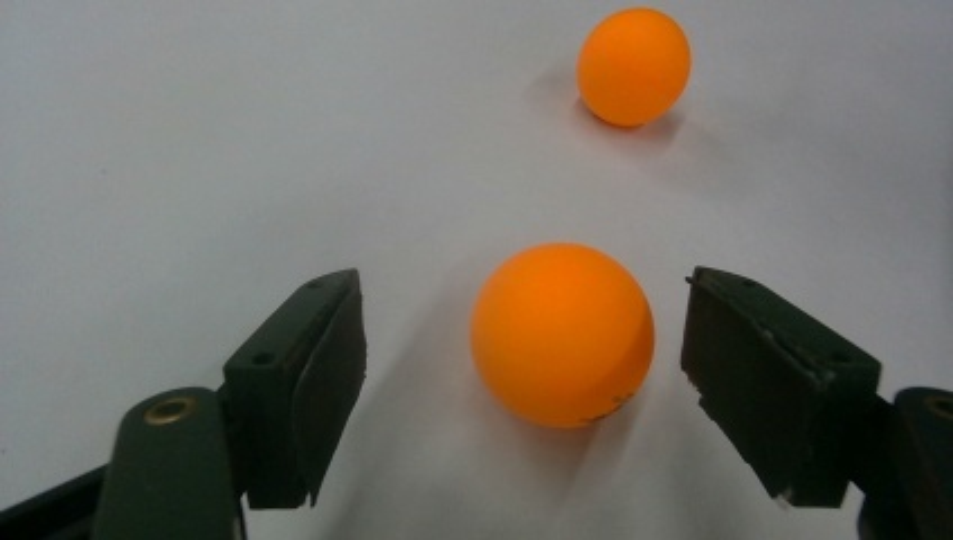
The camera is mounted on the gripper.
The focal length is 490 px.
Input: Please work out how wide the orange ball near (560, 322) is. [centimeters]
Output: 3.7 centimeters
